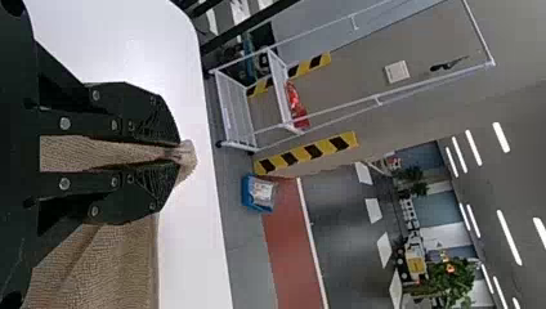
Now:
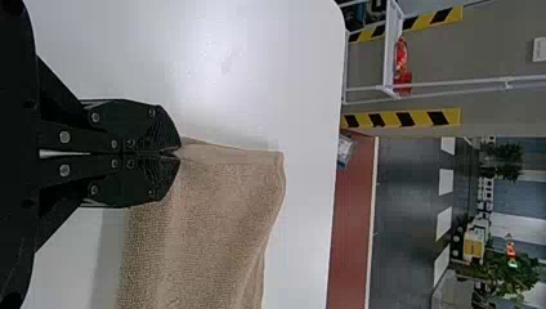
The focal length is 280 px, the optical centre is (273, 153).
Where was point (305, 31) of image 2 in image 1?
[141, 20]
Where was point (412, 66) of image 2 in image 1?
[304, 103]
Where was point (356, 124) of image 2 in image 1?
[272, 167]
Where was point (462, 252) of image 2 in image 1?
[410, 273]
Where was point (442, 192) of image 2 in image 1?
[373, 220]
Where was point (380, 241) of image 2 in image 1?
[331, 282]
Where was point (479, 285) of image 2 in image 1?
[435, 301]
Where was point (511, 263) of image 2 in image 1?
[449, 268]
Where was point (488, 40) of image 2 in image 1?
[355, 73]
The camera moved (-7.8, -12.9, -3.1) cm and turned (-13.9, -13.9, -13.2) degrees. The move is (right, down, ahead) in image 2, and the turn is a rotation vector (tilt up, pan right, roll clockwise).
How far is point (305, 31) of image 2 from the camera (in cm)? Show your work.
Match in image 1: (141, 20)
Lens distortion: small
With the camera's turn undone = (141, 20) rotated by (13.9, 13.9, 13.2) degrees = (246, -85)
Parallax in y = -85 - 31 = -116 px
Pixels from centre = -85 - 153 = -238 px
Depth = (focal length * move down - pixels from centre * move ahead) / parallax = (280 * (-12.9) - (-238) * (-3.1)) / (-116) = (-3612 - 737.8) / (-116) = -4349.8 / (-116) = 37.5 cm
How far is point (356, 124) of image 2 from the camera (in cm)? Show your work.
Match in image 1: (272, 167)
Lens distortion: small
With the camera's turn undone = (272, 167) rotated by (13.9, 13.9, 13.2) degrees = (346, 106)
Parallax in y = 106 - 124 = -18 px
Pixels from centre = 106 - 153 = -47 px
Depth = (focal length * move down - pixels from centre * move ahead) / parallax = (280 * (-12.9) - (-47) * (-3.1)) / (-18) = (-3612 - 145.7) / (-18) = -3757.7 / (-18) = 208.8 cm
